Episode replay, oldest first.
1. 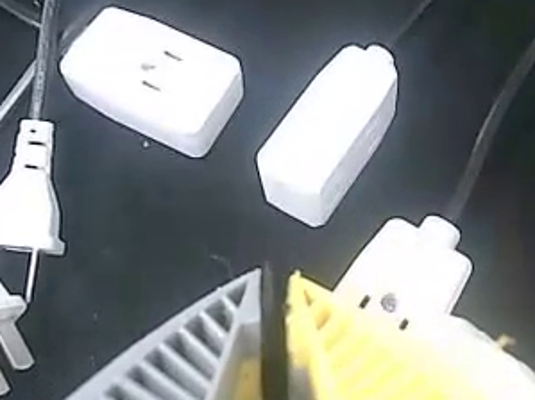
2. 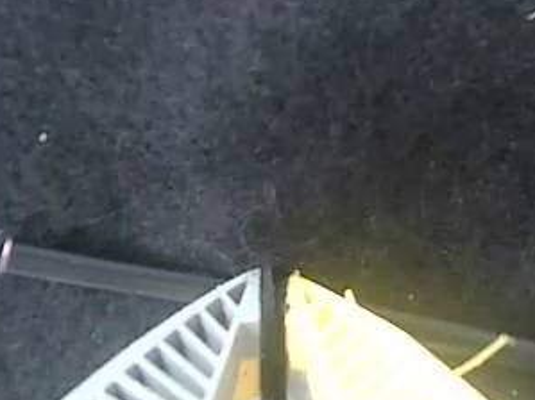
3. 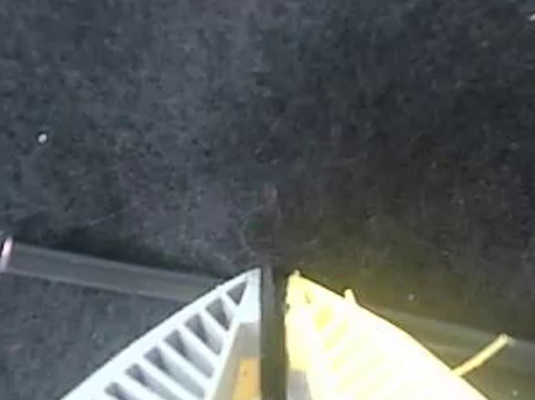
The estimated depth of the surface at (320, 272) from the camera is 110 mm.
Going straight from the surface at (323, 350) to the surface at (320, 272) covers 12 mm.
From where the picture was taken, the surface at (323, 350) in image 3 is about 101 mm away.
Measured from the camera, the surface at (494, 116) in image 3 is 100 mm away.
